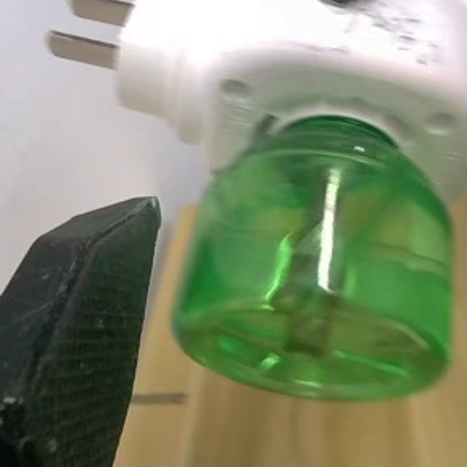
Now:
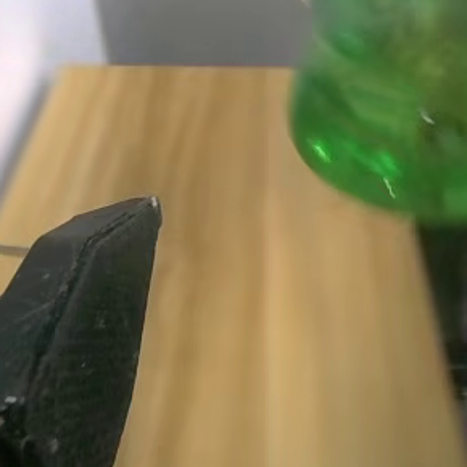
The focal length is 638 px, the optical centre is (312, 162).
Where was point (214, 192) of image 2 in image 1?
hidden
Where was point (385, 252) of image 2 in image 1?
out of view
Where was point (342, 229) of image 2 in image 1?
out of view
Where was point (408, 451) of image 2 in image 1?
out of view
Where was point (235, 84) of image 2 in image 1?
hidden
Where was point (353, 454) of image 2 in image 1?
out of view
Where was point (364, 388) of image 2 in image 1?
out of view
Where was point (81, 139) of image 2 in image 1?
hidden
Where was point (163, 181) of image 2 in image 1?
hidden
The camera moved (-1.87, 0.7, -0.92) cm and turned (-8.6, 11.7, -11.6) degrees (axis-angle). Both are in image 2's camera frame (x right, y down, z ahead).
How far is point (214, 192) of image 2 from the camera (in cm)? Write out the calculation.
In image 1: hidden, so can't triangulate
Depth by eye: about 47.0 cm
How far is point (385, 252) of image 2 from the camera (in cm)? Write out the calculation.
In image 1: out of view, so can't triangulate
Depth by eye: about 43.7 cm
